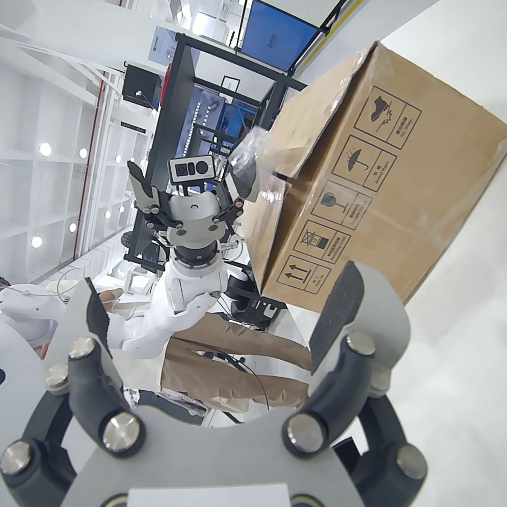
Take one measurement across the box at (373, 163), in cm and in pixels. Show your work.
True span ≈ 24.1 cm
Opposite edges: (286, 302), (430, 74)
Span in pixels = √((430 - 286)² + (302 - 74)²) = 270 px
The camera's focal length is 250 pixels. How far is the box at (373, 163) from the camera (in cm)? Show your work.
Distance from the camera = focal length × true span / span in pixels = 250 × 24.1 / 270 = 22.3 cm
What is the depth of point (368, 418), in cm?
7.7
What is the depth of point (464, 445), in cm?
17.6
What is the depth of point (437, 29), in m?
0.308
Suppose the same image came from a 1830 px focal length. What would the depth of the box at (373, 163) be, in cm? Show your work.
Distance from the camera = focal length × true span / span in pixels = 1830 × 24.1 / 270 = 163.3 cm
